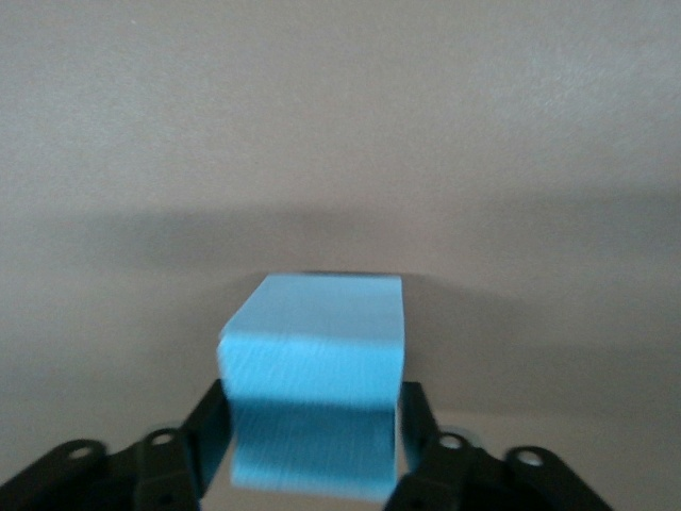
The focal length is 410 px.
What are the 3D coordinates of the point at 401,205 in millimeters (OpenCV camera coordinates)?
(25, -24, 182)

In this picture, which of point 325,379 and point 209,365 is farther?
point 209,365

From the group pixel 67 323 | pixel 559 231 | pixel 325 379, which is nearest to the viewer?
pixel 325 379

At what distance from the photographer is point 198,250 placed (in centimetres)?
20.1

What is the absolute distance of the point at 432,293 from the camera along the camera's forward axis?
189 millimetres

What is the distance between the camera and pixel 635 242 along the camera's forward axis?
17.3cm

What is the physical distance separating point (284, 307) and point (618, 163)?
147 millimetres

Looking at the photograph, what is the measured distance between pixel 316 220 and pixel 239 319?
0.064 m

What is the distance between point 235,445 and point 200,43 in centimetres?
16.6

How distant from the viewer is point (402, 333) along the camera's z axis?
13.6 centimetres

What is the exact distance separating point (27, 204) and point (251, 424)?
0.556ft

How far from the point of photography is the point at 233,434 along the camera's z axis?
144mm

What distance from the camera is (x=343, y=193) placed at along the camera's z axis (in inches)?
7.26

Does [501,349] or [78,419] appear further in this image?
[78,419]

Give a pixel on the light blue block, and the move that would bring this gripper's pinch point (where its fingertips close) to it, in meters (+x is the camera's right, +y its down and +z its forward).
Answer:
(314, 341), offset (0.001, -0.037, -0.033)

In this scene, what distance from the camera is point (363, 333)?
0.135 meters

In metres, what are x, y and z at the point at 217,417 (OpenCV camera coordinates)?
(-0.042, 0.052, 0.135)

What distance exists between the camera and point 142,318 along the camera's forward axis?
214 millimetres
